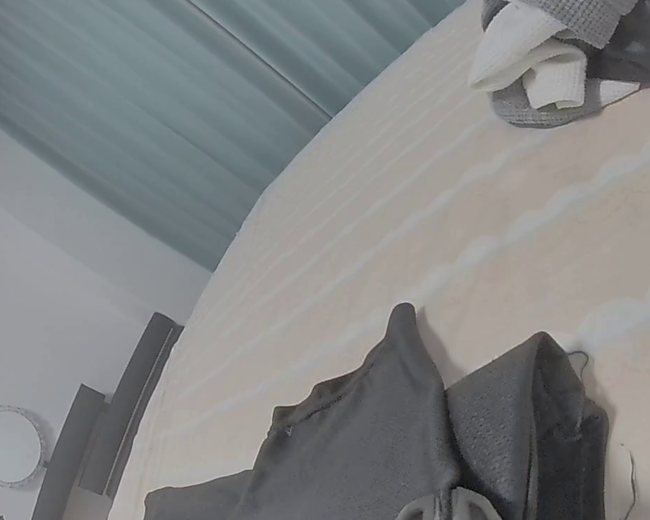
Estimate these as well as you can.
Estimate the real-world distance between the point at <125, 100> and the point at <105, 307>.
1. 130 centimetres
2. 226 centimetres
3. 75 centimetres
1.
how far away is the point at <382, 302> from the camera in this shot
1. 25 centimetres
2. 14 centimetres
1.
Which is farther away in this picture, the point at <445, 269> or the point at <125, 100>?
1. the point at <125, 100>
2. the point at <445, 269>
1.
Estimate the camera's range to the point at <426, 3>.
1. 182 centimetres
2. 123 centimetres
2.
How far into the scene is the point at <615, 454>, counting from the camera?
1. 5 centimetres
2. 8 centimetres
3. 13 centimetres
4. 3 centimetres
2.
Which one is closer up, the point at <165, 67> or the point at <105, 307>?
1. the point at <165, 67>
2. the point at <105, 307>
1.
